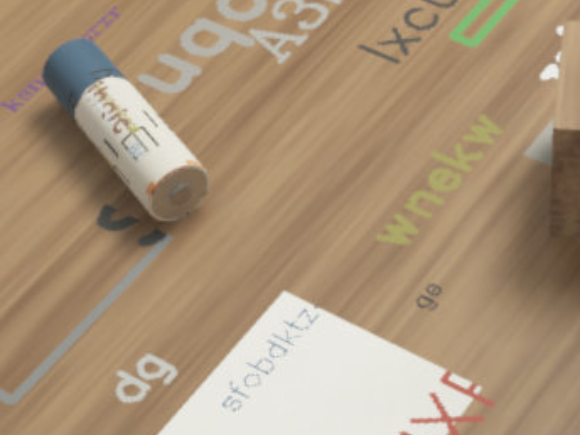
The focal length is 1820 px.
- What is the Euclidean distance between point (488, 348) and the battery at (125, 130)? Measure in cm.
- 12.9 cm
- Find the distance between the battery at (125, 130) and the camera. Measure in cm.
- 55.2 cm
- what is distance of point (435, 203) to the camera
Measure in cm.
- 54.8 cm
